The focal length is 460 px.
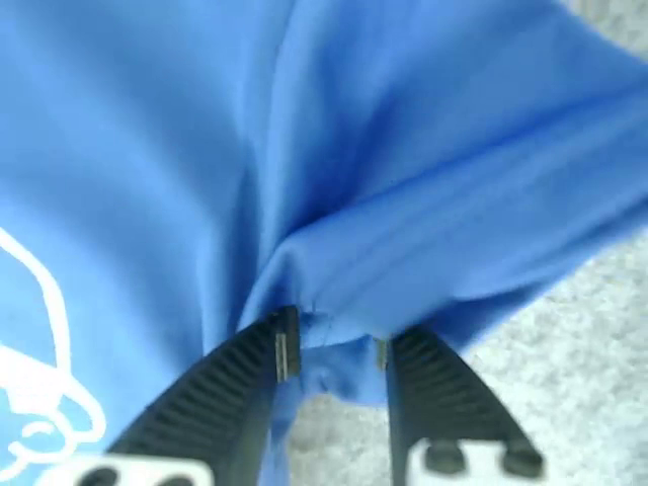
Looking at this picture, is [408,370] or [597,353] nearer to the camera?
[408,370]

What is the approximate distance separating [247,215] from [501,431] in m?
0.079

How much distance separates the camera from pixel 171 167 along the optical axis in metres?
0.116

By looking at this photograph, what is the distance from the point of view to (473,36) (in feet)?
0.340

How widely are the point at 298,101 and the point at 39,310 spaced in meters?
0.092

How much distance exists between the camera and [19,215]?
117 mm

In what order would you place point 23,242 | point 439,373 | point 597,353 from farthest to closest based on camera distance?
point 597,353, point 23,242, point 439,373

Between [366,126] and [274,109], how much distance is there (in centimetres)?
2.3

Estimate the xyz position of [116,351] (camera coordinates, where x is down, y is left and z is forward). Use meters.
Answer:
(0.032, 0.062, 0.138)

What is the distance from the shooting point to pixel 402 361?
0.103m

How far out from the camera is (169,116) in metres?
0.111

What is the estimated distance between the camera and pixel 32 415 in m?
0.151

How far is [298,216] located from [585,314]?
0.326ft

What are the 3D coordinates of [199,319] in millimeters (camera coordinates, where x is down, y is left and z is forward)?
(23, 37, 139)

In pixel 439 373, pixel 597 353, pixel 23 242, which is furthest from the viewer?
pixel 597 353

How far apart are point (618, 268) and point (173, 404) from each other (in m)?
0.132

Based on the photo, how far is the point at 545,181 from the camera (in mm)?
114

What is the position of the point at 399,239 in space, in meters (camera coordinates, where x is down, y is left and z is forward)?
(-0.001, -0.021, 0.122)

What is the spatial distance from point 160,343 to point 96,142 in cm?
6.2

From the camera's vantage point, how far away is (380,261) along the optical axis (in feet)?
0.409

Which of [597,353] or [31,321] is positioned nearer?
[31,321]

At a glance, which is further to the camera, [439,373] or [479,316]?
[479,316]

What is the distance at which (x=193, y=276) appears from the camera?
0.434 ft
